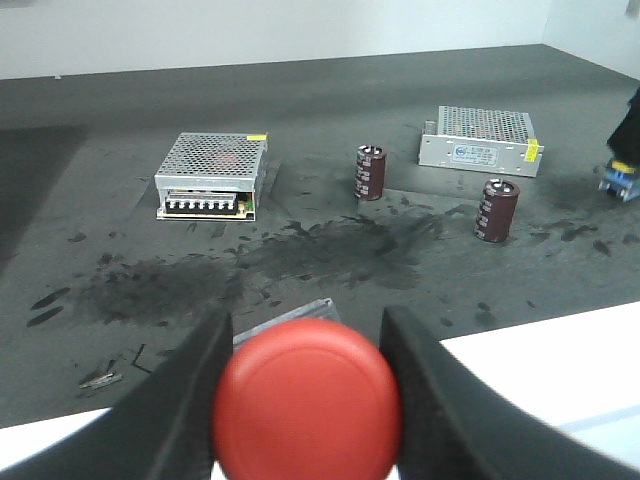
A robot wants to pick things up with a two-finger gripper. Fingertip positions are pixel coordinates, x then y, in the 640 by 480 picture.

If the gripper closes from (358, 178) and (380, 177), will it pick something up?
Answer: No

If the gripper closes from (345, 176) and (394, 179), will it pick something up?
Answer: Yes

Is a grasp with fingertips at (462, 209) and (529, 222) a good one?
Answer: Yes

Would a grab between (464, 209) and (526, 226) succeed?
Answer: Yes

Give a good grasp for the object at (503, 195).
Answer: [[466, 209], [524, 222]]

